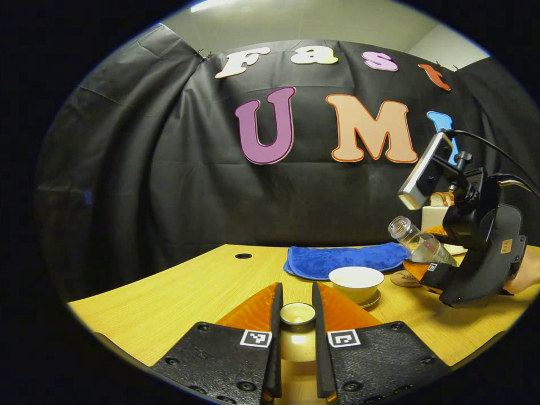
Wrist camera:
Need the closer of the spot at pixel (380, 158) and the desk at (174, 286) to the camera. The desk at (174, 286)
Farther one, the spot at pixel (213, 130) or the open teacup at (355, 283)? The spot at pixel (213, 130)
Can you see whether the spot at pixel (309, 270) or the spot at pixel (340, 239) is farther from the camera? The spot at pixel (340, 239)
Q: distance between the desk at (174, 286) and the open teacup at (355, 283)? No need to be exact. About 0.33 meters
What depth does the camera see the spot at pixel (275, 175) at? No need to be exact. About 0.65 meters
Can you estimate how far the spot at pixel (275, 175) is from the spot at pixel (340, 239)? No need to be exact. About 0.36 meters
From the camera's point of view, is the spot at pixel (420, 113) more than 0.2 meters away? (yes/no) Yes
